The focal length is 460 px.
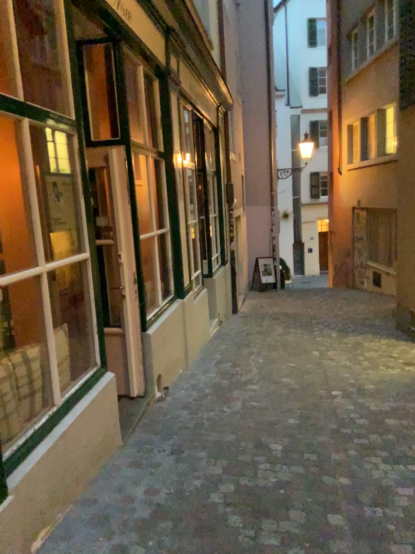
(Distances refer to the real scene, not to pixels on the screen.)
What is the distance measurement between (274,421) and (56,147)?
2478 mm

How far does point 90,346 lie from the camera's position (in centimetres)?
295

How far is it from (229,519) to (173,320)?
7.74 feet

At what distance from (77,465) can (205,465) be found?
78cm

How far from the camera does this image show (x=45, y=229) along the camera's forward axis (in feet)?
8.27

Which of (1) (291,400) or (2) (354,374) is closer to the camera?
(1) (291,400)

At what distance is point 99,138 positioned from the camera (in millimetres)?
3281

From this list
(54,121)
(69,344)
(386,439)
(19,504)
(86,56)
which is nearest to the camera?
(19,504)

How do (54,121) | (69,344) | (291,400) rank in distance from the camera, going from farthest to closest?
1. (291,400)
2. (69,344)
3. (54,121)

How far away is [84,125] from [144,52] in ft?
5.29

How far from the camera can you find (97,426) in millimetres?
2748

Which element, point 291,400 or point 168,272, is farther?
point 168,272

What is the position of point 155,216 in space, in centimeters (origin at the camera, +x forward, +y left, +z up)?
(447, 50, 53)

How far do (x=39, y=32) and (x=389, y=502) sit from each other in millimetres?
3168

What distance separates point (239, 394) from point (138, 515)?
1.97 meters

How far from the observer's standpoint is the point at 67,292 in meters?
2.70

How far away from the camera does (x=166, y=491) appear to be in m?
2.50

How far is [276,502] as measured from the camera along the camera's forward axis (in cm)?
241

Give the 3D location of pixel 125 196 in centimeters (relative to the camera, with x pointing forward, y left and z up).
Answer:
(363, 65, 59)

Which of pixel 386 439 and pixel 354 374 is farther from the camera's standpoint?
pixel 354 374

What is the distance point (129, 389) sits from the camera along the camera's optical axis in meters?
3.85

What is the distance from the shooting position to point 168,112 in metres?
4.85

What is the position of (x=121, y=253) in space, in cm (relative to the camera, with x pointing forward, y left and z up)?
(362, 68, 14)
